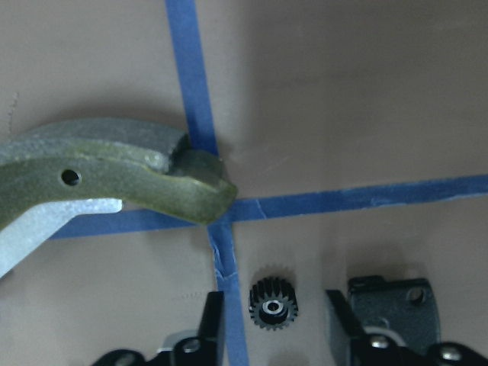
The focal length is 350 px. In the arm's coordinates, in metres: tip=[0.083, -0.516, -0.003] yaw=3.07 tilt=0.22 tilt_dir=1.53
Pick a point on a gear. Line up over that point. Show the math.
Gear: pixel (273, 306)
Going straight down, the gripper lands at: (273, 311)
Error right in the picture: about 0.001 m
Error up in the picture: about 0.002 m
Picture right, in the arm's axes = (cos(yaw), sin(yaw)) = (cos(3.07), sin(3.07)) = (-0.997, 0.072)
Picture up, in the arm's axes = (-sin(yaw), cos(yaw)) = (-0.072, -0.997)
Move = error right * picture right + error up * picture up = 0.001 * (-0.997, 0.072) + 0.002 * (-0.072, -0.997) = (-0.001, -0.002) m
New position = tip + move = (0.083, -0.516) + (-0.001, -0.002) = (0.082, -0.518) m
Length of the move = sqrt((-0.001)^2 + (-0.002)^2) = 0.002 m
Lined up already (within 0.02 m)? 0.002 < 0.02, so yes
